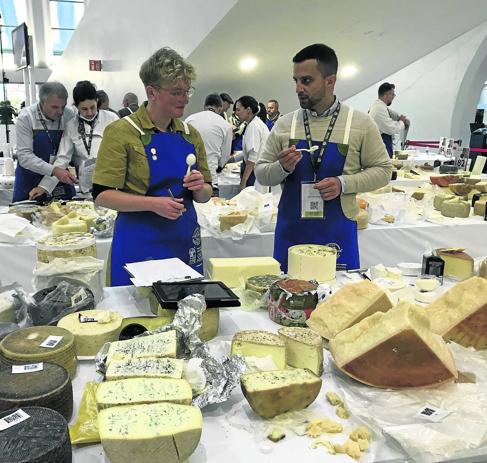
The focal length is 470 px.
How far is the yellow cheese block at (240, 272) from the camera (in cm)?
197.9
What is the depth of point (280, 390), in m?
1.102
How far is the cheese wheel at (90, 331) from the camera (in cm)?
136.6
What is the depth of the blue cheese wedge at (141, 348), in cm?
118.9
